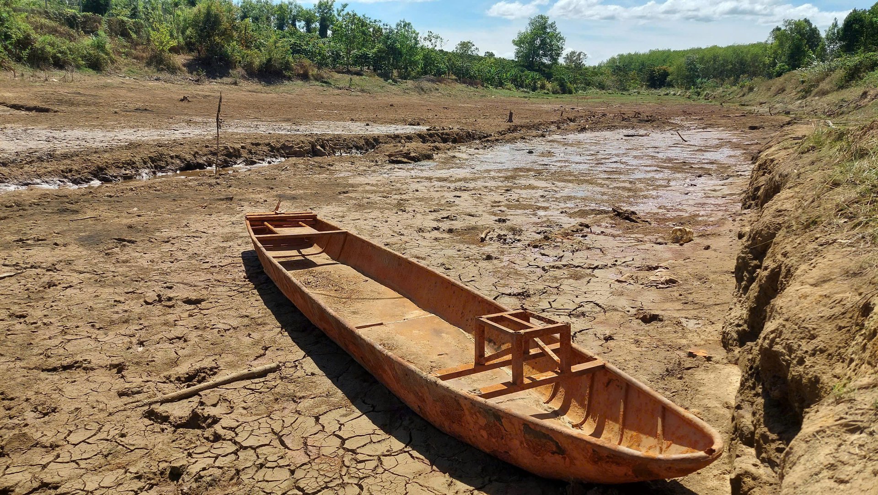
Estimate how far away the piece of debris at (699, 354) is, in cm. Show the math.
Edge pixels: (686, 351), (712, 356)
Actual span ≈ 22.2 cm
Span in pixels = √((712 - 686)² + (356 - 351)²) = 26 px
Focal length ≈ 590 px
Depth = focal length · actual span / span in pixels = 590 · 22.2 / 26 = 503.8 cm
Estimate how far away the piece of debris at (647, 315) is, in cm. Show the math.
Edge pixels: (635, 313), (663, 320)
Actual span ≈ 28.3 cm
Span in pixels = √((663 - 635)² + (320 - 313)²) = 29 px
Depth = focal length · actual span / span in pixels = 590 · 28.3 / 29 = 575.8 cm
